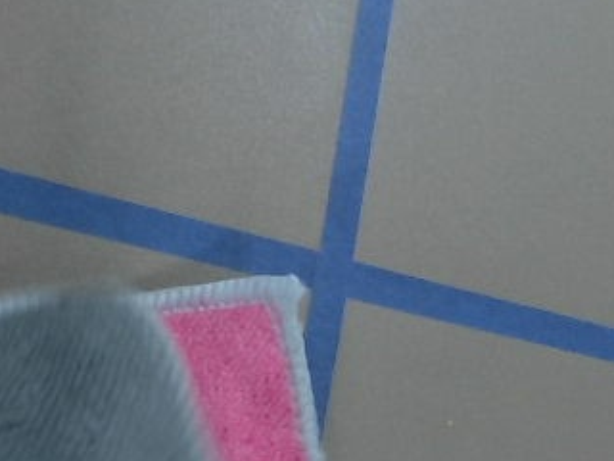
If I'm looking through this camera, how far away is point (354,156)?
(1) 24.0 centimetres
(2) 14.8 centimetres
(1) 24.0 centimetres

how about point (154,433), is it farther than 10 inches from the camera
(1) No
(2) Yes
(1) No

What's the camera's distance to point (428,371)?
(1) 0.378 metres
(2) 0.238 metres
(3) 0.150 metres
(2) 0.238 metres

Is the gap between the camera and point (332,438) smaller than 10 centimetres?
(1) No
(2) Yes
(1) No

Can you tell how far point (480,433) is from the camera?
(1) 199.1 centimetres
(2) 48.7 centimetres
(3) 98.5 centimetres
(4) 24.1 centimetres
(4) 24.1 centimetres

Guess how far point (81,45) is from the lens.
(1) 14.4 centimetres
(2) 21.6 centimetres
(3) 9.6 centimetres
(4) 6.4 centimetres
(2) 21.6 centimetres

